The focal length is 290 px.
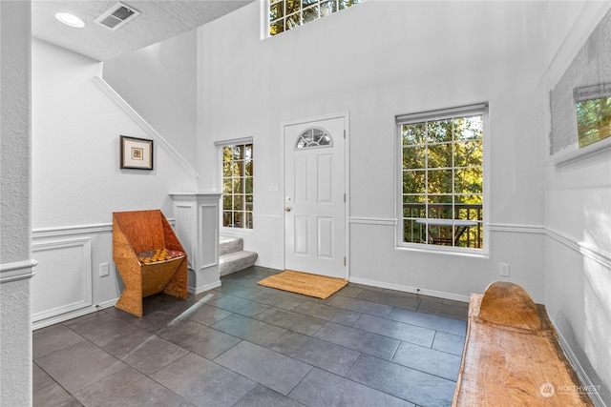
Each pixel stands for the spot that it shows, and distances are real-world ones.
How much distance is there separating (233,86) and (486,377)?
466 cm

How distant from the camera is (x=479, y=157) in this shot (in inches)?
120

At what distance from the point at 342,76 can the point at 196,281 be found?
302cm

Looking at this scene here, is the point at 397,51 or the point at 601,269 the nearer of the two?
the point at 601,269

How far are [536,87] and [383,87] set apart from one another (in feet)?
4.72

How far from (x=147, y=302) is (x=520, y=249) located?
3729mm

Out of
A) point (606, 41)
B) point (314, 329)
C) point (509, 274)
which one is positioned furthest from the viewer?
point (509, 274)

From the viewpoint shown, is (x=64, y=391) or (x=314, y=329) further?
(x=314, y=329)

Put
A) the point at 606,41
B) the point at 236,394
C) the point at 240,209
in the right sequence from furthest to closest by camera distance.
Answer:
the point at 240,209 → the point at 236,394 → the point at 606,41

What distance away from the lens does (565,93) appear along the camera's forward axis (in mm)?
1682

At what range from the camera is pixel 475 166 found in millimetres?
3059

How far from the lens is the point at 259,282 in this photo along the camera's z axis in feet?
11.7

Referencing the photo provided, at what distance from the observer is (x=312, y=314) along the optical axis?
105 inches

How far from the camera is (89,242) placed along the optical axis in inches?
107

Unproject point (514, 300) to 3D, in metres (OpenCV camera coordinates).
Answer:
(1.17, 0.55, 1.62)

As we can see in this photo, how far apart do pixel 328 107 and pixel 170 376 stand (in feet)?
10.7

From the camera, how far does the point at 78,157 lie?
2654 mm

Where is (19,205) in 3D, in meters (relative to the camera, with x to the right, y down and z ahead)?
(-1.05, 0.01, 1.06)

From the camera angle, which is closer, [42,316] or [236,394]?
[236,394]

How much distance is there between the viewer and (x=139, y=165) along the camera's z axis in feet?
10.2

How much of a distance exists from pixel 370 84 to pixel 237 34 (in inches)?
96.5

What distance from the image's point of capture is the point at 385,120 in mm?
3379

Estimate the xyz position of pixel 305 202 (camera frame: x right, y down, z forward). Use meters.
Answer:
(0.01, -0.01, 3.97)
